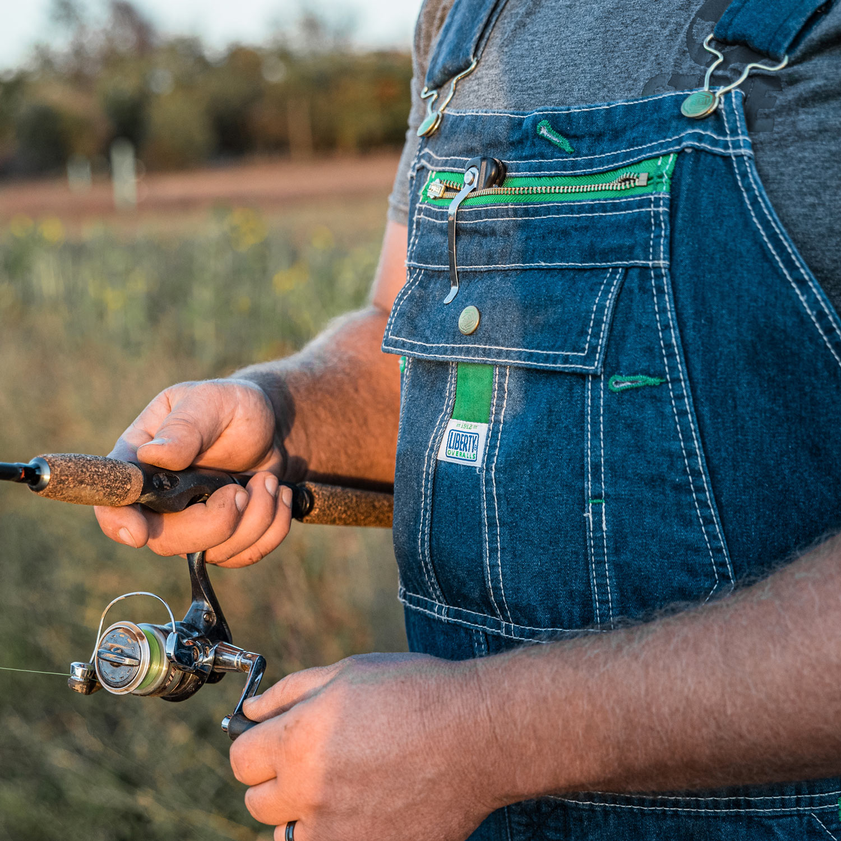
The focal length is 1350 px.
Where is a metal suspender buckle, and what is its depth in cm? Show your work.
Pixel: (714, 97)
Edges: (680, 111), (787, 55)
Size in pixels = √((787 - 680)² + (111 - 55)²) = 121 px
Physical size ≈ 6.6 cm
Distance from the camera = focal length · physical size / size in pixels = 1350 · 6.6 / 121 = 73.6 cm
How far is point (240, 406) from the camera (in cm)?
95.8
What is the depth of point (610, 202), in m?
0.778
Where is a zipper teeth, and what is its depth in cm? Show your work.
Pixel: (544, 189)
Edges: (430, 186), (647, 174)
Size in pixels = √((647 - 430)² + (186 - 174)²) = 217 px
Physical size ≈ 12.9 cm
Distance from the camera = focal length · physical size / size in pixels = 1350 · 12.9 / 217 = 80.3 cm
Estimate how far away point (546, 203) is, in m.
0.811
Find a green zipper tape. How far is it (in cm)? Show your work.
Pixel: (648, 165)
Edges: (421, 198), (671, 175)
Size in pixels = √((671 - 421)² + (198 - 175)²) = 251 px
Physical size ≈ 14.7 cm
Distance from the camera = focal length · physical size / size in pixels = 1350 · 14.7 / 251 = 79.1 cm
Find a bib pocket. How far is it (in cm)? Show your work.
Pixel: (548, 416)
Edges: (534, 194), (558, 632)
Size in pixels = √((558 - 534)² + (632 - 194)²) = 439 px
Physical size ≈ 25.6 cm
Distance from the camera = focal length · physical size / size in pixels = 1350 · 25.6 / 439 = 78.7 cm
